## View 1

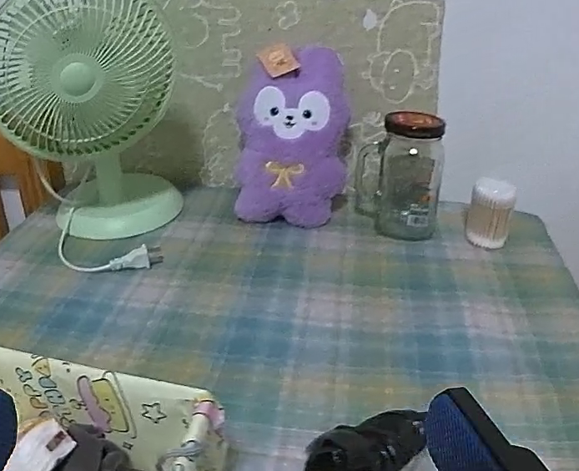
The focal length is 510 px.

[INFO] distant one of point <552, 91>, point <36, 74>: point <552, 91>
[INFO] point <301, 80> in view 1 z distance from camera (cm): 61
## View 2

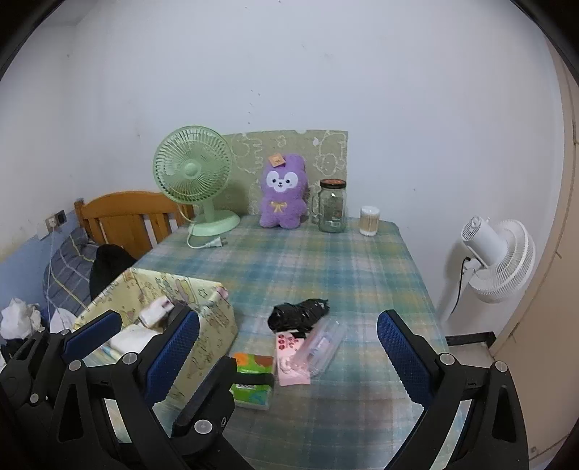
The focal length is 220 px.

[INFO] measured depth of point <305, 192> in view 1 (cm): 61
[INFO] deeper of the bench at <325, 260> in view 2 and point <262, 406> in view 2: bench at <325, 260> in view 2
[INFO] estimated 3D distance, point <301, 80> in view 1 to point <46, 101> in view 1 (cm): 30
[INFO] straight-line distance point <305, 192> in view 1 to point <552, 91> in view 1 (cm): 37
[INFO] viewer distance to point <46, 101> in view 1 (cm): 47
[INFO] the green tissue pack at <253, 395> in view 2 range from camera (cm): 21
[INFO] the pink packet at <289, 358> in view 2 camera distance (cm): 27
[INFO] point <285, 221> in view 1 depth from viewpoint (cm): 65
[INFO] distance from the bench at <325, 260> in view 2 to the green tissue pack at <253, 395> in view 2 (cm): 34
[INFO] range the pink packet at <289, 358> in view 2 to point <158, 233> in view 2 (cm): 85
